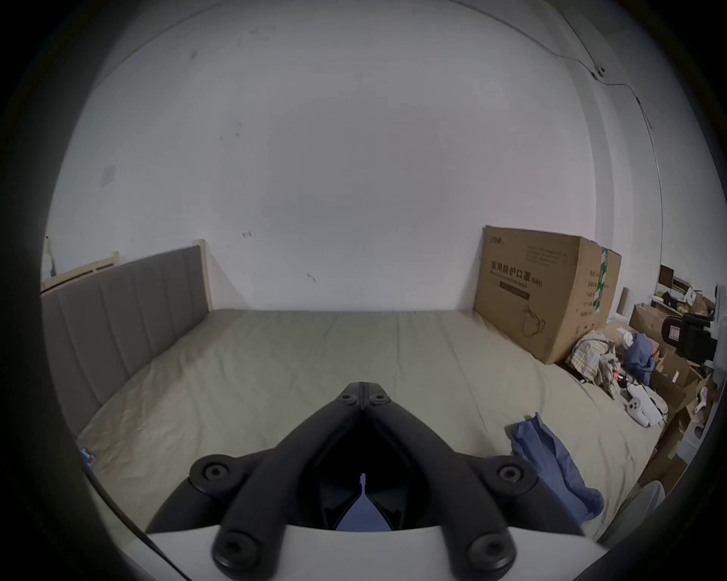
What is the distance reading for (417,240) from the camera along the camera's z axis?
103.9cm

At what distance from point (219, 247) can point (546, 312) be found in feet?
5.034

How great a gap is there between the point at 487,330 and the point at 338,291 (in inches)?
29.89

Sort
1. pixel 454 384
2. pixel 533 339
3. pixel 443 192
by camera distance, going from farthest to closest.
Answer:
pixel 443 192
pixel 533 339
pixel 454 384

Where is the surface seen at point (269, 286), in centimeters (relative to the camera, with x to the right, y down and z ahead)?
(-48.7, -2.2, 103.2)

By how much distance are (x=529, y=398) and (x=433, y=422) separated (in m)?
0.325

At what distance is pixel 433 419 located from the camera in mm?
434

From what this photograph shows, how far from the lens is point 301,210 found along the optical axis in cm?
94.6

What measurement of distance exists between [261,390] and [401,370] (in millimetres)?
412

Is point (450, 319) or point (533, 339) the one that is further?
point (450, 319)

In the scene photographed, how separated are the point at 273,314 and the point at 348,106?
1117 millimetres

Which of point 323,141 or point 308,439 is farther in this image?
point 323,141

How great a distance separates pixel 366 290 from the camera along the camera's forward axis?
3.572ft

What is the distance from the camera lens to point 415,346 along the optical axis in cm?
76.6

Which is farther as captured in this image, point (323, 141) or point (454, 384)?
point (323, 141)

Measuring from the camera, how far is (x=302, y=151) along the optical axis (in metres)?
0.859

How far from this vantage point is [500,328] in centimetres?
92.6

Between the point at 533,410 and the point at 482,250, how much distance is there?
35.59 inches

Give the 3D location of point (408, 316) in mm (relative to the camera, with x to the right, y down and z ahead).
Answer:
(220, 125, 1041)

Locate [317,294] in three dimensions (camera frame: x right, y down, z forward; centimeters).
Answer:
(-23.5, 1.8, 106.9)

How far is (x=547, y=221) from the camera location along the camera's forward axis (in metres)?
1.052

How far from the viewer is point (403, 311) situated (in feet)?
3.633

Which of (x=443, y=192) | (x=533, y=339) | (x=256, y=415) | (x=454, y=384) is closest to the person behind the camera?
(x=256, y=415)
